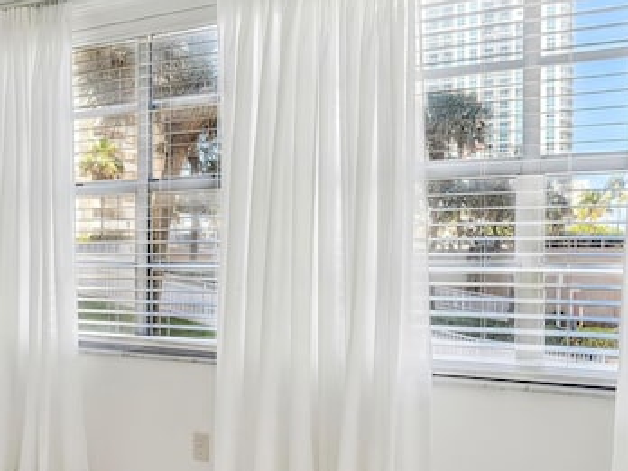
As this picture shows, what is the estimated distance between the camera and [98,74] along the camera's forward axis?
322 cm

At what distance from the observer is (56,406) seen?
2.95 meters

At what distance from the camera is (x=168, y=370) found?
9.64 feet

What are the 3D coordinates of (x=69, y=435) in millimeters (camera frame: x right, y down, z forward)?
(-1110, 912, 2948)

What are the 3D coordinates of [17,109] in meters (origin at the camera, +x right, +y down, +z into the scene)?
(-1.39, -0.59, 3.06)

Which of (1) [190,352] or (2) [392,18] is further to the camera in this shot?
(1) [190,352]

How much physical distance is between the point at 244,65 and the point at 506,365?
4.95ft

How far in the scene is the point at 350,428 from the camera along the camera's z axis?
2.31m

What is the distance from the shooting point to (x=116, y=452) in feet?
9.98

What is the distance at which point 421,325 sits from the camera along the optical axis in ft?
7.48

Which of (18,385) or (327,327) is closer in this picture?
(327,327)

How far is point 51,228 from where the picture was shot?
9.78 feet

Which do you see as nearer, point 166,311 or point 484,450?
point 484,450

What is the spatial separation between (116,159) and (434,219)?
1.60 m

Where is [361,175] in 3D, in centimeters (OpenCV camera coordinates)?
(17, -21, 234)

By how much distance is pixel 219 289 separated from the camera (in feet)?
8.50

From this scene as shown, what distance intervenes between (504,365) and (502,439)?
0.26m

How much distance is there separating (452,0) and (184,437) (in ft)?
7.01

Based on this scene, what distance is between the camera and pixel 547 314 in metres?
2.30

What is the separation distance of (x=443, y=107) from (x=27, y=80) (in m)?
1.94

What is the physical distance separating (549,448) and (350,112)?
1.37 meters
